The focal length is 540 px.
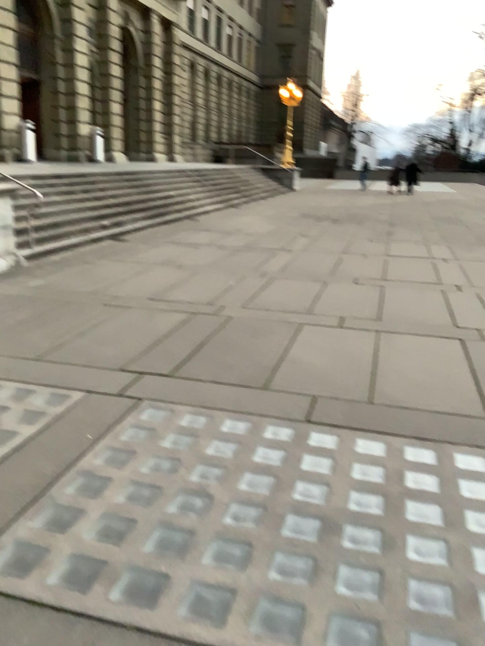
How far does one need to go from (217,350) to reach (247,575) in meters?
2.52

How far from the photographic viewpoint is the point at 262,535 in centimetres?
234

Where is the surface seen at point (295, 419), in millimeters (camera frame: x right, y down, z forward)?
(337, 642, 3357)

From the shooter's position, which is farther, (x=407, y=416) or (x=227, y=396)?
(x=227, y=396)

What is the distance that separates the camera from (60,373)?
400cm

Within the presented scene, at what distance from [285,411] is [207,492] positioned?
3.22 ft

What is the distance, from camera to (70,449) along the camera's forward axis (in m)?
2.96

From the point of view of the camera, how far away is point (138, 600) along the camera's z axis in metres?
1.99

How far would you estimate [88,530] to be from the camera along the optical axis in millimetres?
2352

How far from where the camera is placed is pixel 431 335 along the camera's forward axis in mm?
4914

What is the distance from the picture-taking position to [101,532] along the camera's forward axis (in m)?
2.34

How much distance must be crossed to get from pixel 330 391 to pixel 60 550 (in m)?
2.16

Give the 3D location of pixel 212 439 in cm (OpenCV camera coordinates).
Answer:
(-17, 72, 313)

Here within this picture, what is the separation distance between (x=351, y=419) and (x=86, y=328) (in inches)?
106

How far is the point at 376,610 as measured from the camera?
6.46 feet

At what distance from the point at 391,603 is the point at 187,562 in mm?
802

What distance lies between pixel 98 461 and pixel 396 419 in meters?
1.81

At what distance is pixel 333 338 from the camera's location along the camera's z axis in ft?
15.9

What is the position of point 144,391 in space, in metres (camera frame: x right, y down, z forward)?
(-0.68, 0.52, 3.75)
